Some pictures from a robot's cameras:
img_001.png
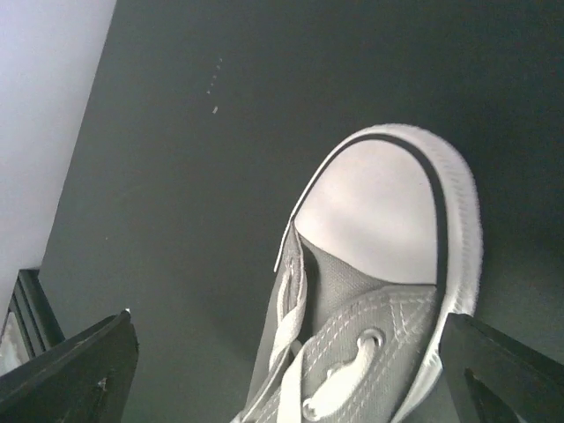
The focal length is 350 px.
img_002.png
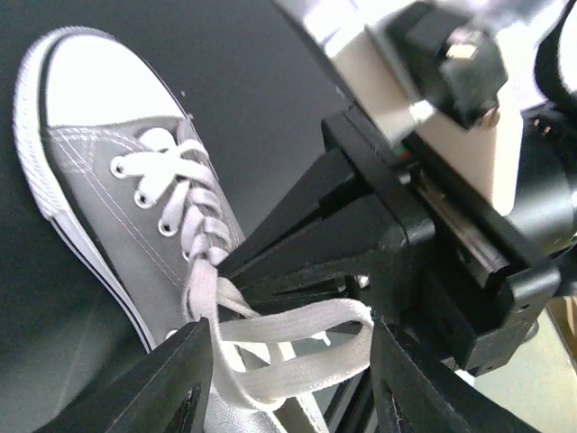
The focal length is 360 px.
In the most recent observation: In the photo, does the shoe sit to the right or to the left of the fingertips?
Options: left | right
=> left
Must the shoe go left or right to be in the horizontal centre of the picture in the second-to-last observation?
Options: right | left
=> left
